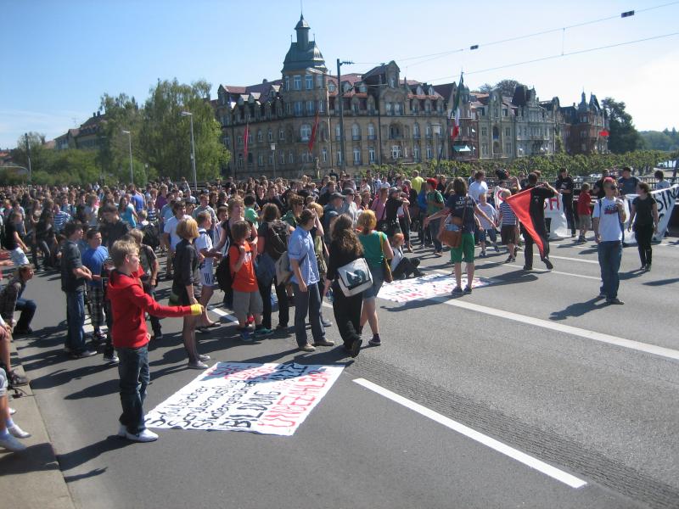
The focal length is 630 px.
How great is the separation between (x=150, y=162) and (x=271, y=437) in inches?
2762

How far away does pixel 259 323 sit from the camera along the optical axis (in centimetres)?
894

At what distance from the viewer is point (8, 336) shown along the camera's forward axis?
6496 mm

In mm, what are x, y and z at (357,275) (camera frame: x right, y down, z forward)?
(217, 247, 7531)

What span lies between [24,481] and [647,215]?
11.8 meters

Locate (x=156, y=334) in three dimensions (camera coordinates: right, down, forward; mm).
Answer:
(-2632, 1154, 9117)

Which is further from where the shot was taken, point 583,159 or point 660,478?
point 583,159

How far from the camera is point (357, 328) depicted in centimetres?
795

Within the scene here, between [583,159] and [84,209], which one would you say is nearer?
[84,209]

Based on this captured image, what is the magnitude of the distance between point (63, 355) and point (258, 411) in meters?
3.92

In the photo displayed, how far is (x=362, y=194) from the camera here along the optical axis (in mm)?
15523

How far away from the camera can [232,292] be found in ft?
30.5

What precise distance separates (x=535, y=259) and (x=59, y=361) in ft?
35.1

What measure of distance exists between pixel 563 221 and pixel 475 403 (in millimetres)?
13894

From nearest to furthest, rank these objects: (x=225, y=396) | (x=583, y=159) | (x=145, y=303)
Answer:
(x=145, y=303) → (x=225, y=396) → (x=583, y=159)

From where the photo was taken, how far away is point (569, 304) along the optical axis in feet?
33.0

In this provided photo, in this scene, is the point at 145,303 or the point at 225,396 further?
the point at 225,396

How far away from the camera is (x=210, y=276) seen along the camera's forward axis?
9195 mm

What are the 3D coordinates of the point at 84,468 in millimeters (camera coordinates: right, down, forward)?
(-2074, 1742, 5152)

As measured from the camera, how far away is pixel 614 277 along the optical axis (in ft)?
33.0

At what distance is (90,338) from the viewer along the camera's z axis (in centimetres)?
936

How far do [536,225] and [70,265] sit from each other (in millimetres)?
9170

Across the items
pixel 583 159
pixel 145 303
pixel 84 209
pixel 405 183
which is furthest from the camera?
pixel 583 159
